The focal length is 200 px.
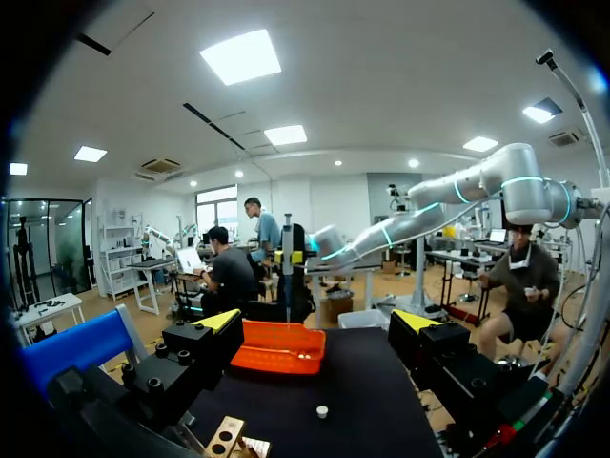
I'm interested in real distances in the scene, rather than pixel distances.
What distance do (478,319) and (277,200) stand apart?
5144mm

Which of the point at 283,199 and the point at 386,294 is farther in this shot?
the point at 283,199

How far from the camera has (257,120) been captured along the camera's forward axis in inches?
93.32

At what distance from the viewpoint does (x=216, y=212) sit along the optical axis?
18.231 feet

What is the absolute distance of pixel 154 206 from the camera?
405.2 centimetres

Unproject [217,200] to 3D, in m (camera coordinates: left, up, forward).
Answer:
(2.915, 1.140, 5.511)

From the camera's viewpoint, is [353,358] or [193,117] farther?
[193,117]

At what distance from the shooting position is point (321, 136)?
3164 mm

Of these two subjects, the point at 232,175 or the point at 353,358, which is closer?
the point at 353,358

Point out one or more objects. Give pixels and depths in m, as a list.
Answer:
- stopper (323,410): 0.297 m

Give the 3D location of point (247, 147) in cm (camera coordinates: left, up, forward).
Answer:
(122.4, 165.4, 325.7)

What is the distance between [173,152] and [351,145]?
329.7 centimetres

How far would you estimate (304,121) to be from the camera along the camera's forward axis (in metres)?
2.570

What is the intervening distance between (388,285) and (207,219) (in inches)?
208.68

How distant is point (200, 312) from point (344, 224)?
4107 millimetres

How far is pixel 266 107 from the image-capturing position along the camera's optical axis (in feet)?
6.792

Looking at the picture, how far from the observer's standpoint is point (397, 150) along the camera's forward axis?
3.551 metres

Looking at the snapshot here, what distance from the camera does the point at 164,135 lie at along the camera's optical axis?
80.15 inches
